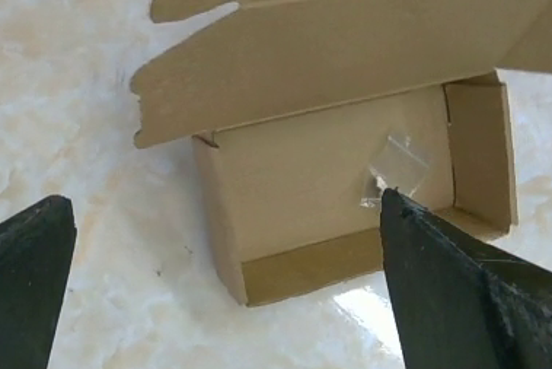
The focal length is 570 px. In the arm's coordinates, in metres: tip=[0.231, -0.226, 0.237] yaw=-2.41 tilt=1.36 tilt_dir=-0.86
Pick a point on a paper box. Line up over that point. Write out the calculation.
Paper box: pixel (344, 50)
Where the gripper would land: (191, 336)
Offset right in the picture ≈ 0.062 m
Offset up in the picture ≈ 0.107 m
Picture right, in the arm's axes = (cos(yaw), sin(yaw)) = (cos(-2.41), sin(-2.41)) = (-0.744, -0.668)
Picture up, in the arm's axes = (-sin(yaw), cos(yaw)) = (0.668, -0.744)
Move = offset right * picture right + offset up * picture up = 0.062 * (-0.744, -0.668) + 0.107 * (0.668, -0.744) = (0.025, -0.121) m
New position = tip + move = (0.231, -0.226) + (0.025, -0.121) = (0.256, -0.347) m
Length of the move = sqrt(0.025^2 + (-0.121)^2) = 0.124 m
Lined up before the move (within 0.02 m)? 0.124 >= 0.02, so no
